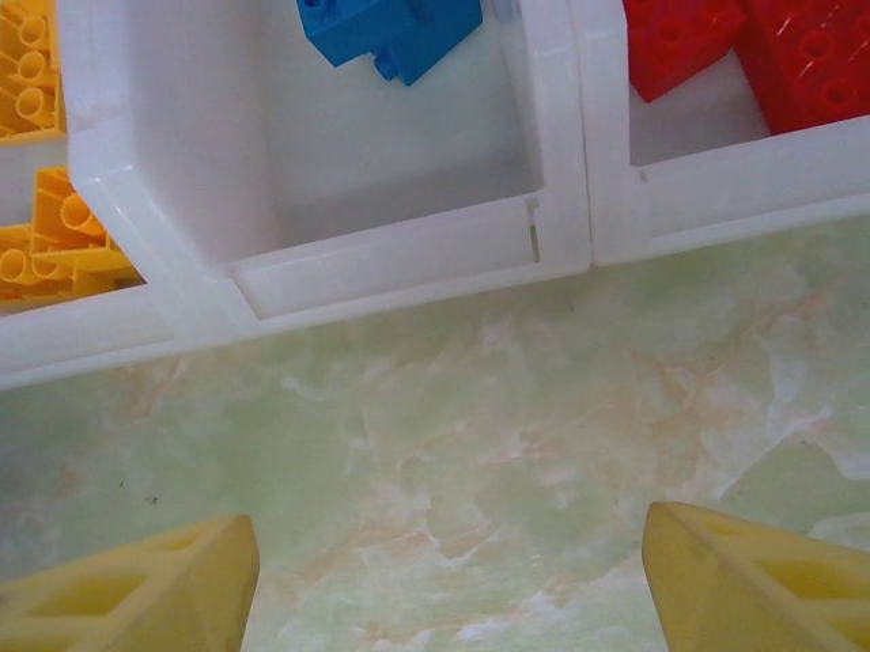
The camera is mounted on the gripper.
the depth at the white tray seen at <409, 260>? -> Approximately 15.7 centimeters.
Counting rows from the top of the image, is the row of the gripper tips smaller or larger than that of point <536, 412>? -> Larger.
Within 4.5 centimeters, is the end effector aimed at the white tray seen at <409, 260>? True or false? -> True.
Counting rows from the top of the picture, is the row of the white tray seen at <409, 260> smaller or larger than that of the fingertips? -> Smaller.
